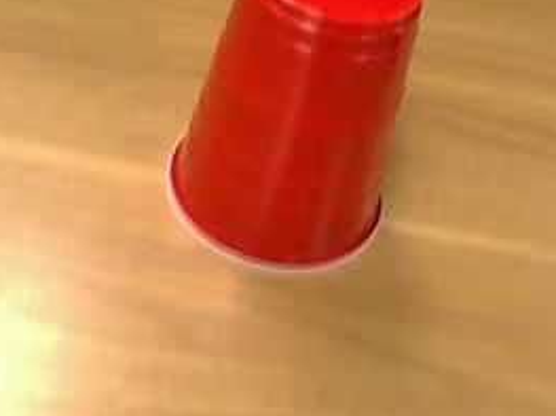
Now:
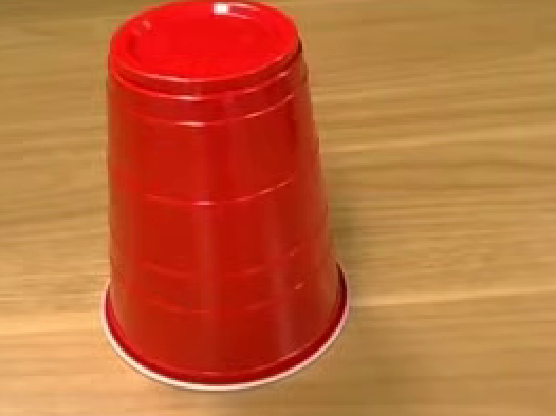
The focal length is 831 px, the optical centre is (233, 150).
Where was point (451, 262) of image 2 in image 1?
[475, 210]
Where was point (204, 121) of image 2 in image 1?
[315, 50]
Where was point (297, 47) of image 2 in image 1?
[416, 8]
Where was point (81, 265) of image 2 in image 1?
[153, 121]
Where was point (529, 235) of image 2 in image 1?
[548, 204]
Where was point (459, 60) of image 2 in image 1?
[530, 17]
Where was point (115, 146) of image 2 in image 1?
[230, 42]
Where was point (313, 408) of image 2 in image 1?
[331, 304]
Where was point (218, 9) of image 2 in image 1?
out of view
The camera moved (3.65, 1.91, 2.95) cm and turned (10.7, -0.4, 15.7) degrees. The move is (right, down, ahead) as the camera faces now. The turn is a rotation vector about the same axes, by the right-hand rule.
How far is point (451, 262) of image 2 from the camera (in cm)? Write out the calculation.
In image 1: (475, 210)
Lens distortion: small
Without the rotation = (475, 210) rotated by (-10.7, 0.4, -15.7) degrees = (516, 297)
Parallax in x = 516 - 451 = 65 px
Pixels from centre = 516 - 233 = 283 px
Depth = (focal length * move right - pixels from centre * move ahead) / parallax = (831 * 3.65 - 283 * 2.95) / 65 = (3033.15 - 834.85) / 65 = 2198.3 / 65 = 33.8 cm
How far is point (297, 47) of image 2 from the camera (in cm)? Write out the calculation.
In image 1: (416, 8)
Lens distortion: small
Without the rotation = (416, 8) rotated by (-10.7, 0.4, -15.7) degrees = (395, 119)
Parallax in x = 395 - 297 = 98 px
Pixels from centre = 395 - 233 = 162 px
Depth = (focal length * move right - pixels from centre * move ahead) / parallax = (831 * 3.65 - 162 * 2.95) / 98 = (3033.15 - 477.9) / 98 = 2555.25 / 98 = 26.1 cm
